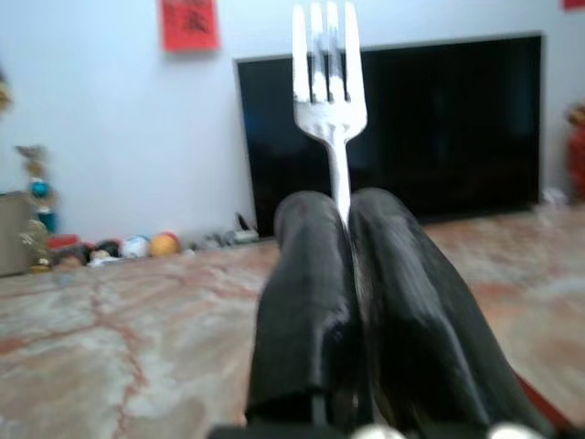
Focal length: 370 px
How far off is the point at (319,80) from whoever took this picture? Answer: about 12.1 cm
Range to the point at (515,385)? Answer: about 7.2 cm
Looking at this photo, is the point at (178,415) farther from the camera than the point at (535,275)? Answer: no
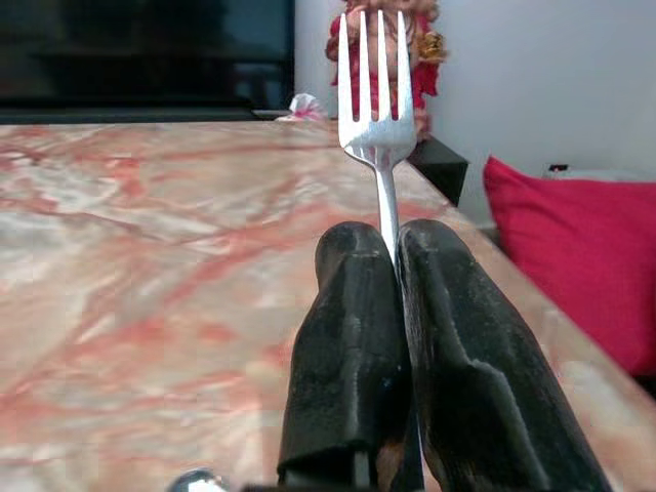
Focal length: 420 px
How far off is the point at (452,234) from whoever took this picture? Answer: about 9.0 cm
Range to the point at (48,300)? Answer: about 30.8 cm
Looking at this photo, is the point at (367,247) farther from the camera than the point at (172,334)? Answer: no
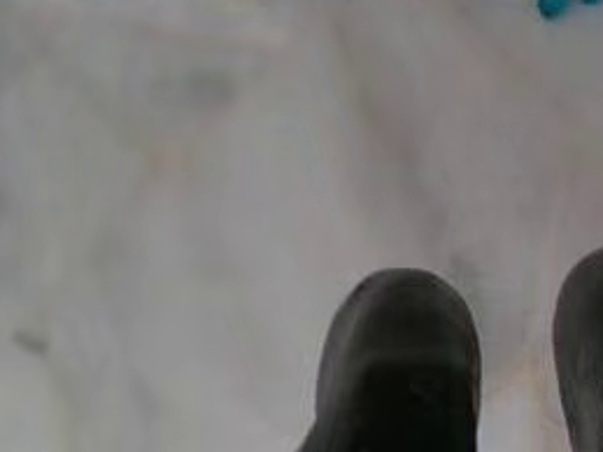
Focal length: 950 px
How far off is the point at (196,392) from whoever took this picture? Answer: about 81.0 cm
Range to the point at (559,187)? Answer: about 69.9 cm
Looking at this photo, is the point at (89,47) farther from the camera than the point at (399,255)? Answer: yes
